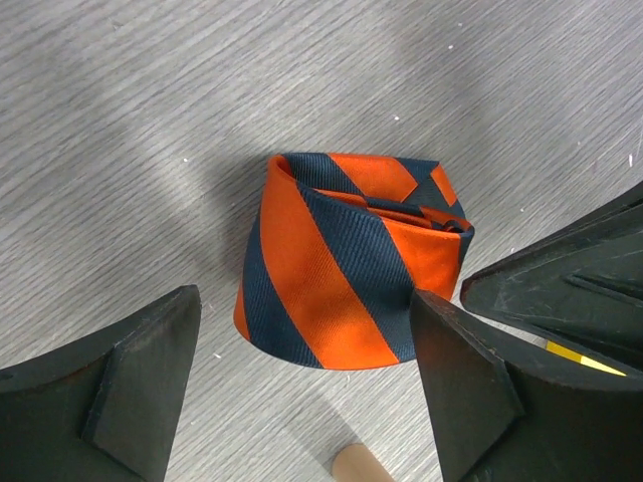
**In order to align with the wooden cylinder at (359,462), should the arm translate left or right?**
right

